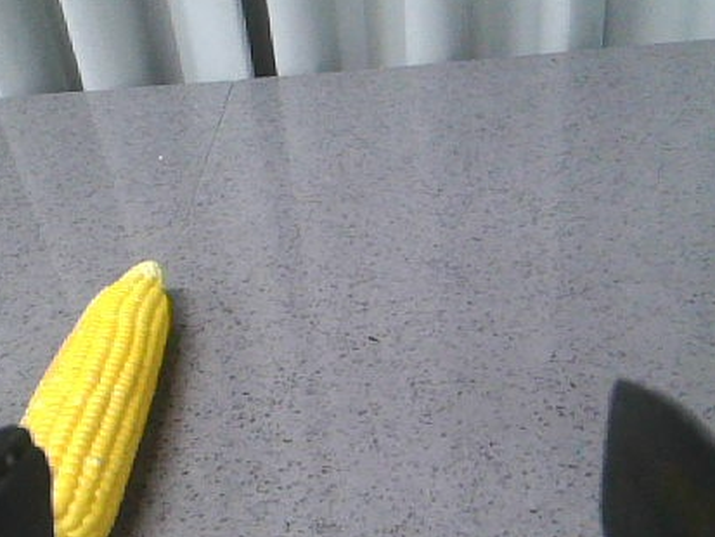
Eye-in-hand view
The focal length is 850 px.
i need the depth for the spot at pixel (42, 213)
The depth is 57.5 cm.
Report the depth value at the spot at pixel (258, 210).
55.6 cm from the camera.
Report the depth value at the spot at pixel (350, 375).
The camera is 42.0 cm from the spot at pixel (350, 375).
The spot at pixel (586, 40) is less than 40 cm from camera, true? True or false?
False
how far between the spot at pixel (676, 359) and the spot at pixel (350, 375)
15.3 cm
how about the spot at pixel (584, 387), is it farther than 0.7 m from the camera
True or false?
False
